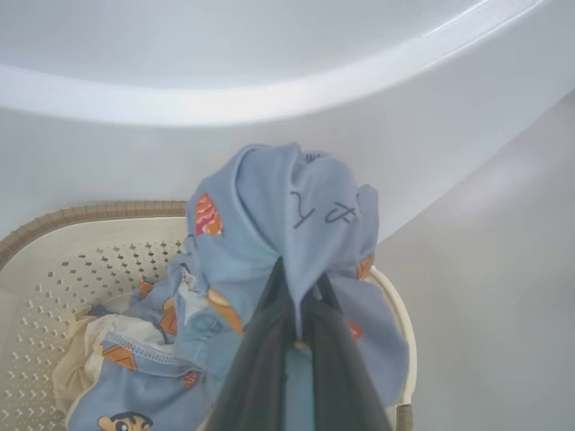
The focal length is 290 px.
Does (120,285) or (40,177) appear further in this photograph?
(120,285)

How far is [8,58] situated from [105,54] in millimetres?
44

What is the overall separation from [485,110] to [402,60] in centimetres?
9.1

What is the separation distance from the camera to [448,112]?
0.21 metres

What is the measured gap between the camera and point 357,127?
0.670 feet

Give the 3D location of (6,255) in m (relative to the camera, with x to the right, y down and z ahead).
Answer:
(-0.188, 0.027, 0.199)

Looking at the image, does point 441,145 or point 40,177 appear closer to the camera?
point 40,177

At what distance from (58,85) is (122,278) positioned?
0.613ft

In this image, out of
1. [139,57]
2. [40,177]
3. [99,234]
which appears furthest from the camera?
[99,234]

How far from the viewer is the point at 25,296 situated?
0.22 metres

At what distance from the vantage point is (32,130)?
0.536 ft

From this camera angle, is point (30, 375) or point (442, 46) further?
point (30, 375)

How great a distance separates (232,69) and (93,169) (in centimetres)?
11.1

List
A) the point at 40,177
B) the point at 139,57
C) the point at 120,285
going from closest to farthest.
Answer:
1. the point at 139,57
2. the point at 40,177
3. the point at 120,285

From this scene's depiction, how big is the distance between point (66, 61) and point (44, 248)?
0.454 ft

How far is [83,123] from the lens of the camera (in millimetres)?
166

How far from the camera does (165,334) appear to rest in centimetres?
24.6

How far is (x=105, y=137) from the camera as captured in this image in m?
0.18

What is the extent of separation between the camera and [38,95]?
0.15 m

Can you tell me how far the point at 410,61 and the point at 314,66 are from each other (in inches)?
2.22

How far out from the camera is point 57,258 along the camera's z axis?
0.23m

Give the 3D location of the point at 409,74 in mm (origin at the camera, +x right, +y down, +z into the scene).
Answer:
(72, -84, 172)

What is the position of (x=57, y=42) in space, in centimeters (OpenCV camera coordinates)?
(-10.9, -8.2, 14.5)
